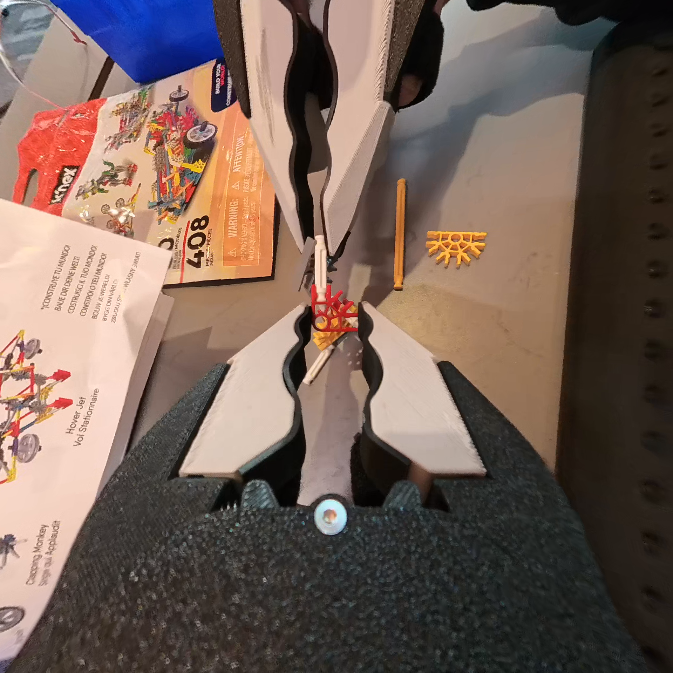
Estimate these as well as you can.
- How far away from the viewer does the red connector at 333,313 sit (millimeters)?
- Approx. 143 millimetres.
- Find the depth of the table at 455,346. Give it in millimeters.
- Approx. 183 millimetres.
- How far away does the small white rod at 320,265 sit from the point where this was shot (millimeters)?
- Approx. 142 millimetres.
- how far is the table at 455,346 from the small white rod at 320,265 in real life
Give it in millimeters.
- Approx. 104 millimetres.
